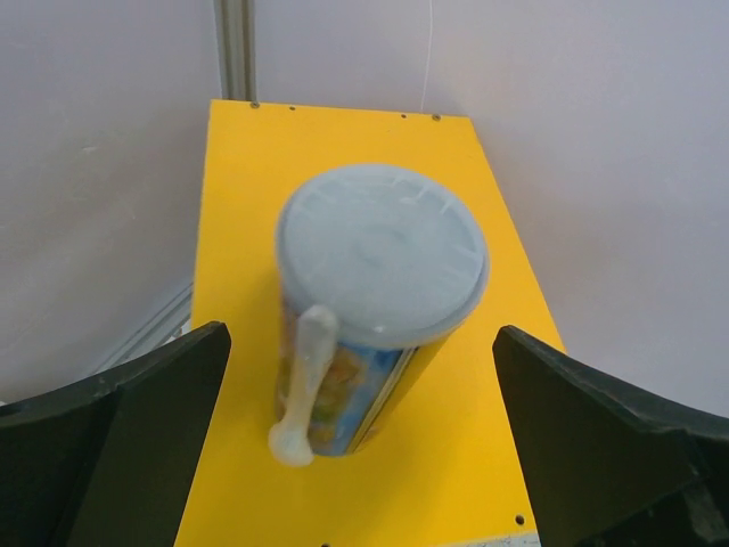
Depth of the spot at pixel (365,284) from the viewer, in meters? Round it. ~0.12 m.
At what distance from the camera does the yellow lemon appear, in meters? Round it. I'd need a view that shows the yellow lemon, and this one doesn't.
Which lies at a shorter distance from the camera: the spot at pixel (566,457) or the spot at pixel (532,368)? The spot at pixel (566,457).
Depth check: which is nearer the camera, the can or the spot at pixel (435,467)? The can.
